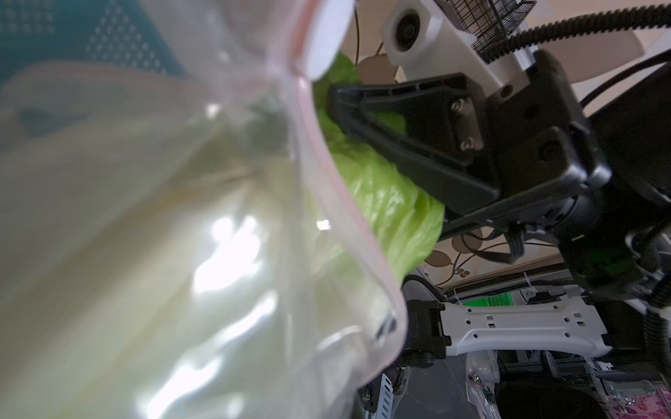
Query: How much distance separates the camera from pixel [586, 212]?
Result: 17.1 centimetres
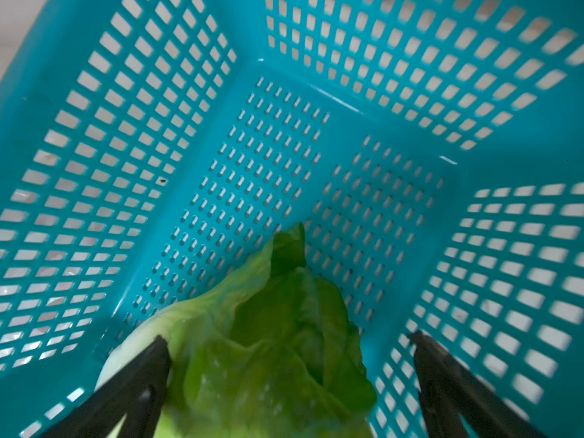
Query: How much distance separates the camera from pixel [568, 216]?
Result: 11.7 centimetres
